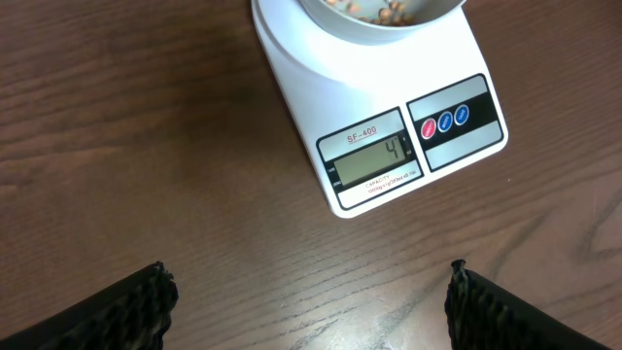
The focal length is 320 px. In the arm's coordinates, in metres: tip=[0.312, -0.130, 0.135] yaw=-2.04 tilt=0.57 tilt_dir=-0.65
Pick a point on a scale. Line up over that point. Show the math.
Scale: at (394, 102)
Going straight down, the gripper lands at: (289, 239)
Error right in the picture: about 0.072 m
Error up in the picture: about 0.101 m
Picture right, in the arm's axes = (cos(yaw), sin(yaw)) = (cos(-2.04), sin(-2.04)) = (-0.452, -0.892)
Picture up, in the arm's axes = (-sin(yaw), cos(yaw)) = (0.892, -0.452)
Move = error right * picture right + error up * picture up = 0.072 * (-0.452, -0.892) + 0.101 * (0.892, -0.452) = (0.058, -0.110) m
Goal = tip + move = (0.312, -0.130) + (0.058, -0.110) = (0.370, -0.240) m
Length of the move = sqrt(0.058^2 + (-0.110)^2) = 0.124 m
Already lined up (within 0.02 m)? 0.124 >= 0.02, so no
